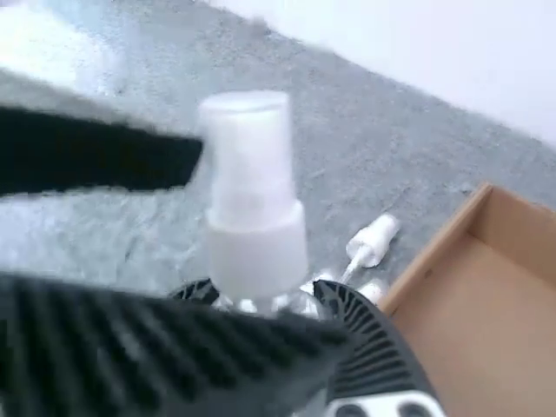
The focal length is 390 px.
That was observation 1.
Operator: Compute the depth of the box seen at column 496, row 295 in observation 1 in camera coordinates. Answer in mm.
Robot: 271 millimeters
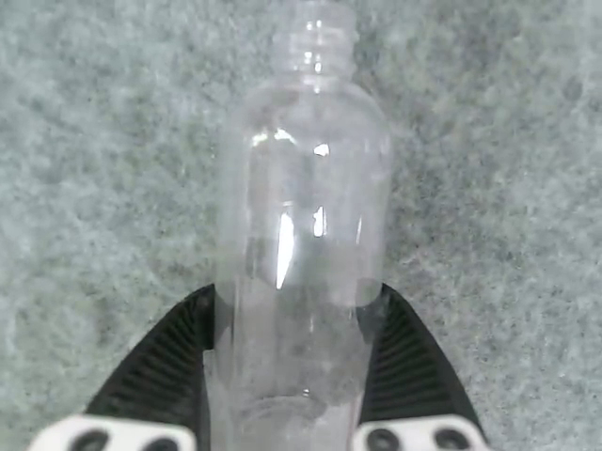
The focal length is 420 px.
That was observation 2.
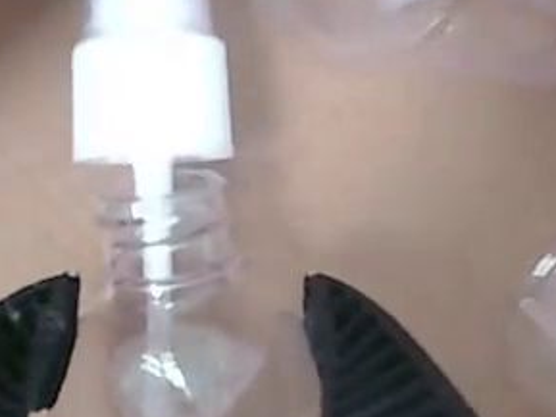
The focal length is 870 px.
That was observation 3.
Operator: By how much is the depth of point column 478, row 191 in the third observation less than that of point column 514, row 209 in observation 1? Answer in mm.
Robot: 95 millimeters
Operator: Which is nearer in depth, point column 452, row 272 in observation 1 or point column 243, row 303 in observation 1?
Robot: Point column 243, row 303 in observation 1
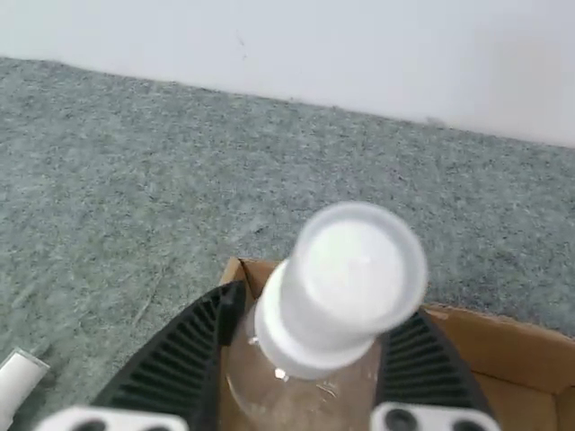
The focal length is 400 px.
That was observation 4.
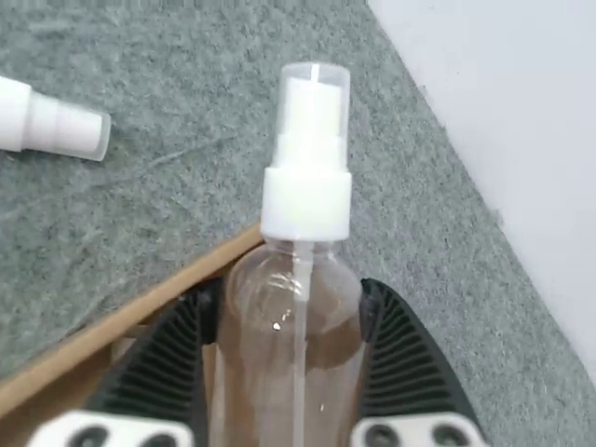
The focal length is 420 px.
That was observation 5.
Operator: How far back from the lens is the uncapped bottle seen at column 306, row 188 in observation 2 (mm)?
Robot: 112 millimeters
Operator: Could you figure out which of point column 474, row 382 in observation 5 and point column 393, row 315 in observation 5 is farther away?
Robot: Point column 474, row 382 in observation 5
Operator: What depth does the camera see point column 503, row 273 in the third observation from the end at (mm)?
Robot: 177 millimeters
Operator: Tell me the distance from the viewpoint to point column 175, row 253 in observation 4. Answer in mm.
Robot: 355 millimeters
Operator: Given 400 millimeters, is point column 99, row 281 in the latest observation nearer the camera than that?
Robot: Yes
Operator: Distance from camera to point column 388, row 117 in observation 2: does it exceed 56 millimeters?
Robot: Yes
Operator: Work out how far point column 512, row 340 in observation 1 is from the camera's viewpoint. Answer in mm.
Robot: 250 millimeters
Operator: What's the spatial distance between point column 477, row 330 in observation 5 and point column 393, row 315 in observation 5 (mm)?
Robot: 178 millimeters
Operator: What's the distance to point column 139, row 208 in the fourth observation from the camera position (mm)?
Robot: 381 millimeters
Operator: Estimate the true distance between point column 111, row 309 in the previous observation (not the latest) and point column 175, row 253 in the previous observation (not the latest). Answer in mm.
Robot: 66 millimeters
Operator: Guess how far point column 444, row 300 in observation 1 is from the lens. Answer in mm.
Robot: 267 millimeters
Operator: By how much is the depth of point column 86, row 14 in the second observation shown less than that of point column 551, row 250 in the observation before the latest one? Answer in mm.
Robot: 248 millimeters
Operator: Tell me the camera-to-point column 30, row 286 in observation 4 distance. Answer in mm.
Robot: 337 millimeters
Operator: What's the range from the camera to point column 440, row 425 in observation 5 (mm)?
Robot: 79 millimeters
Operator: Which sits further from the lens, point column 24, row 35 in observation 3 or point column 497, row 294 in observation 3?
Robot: Point column 497, row 294 in observation 3
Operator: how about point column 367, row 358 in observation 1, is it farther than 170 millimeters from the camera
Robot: No
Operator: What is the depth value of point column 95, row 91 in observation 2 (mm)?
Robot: 110 millimeters
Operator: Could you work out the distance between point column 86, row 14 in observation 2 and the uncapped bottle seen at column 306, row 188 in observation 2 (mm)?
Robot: 70 millimeters
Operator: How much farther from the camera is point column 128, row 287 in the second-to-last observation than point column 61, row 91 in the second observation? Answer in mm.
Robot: 227 millimeters
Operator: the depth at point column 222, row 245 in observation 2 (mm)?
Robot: 117 millimeters
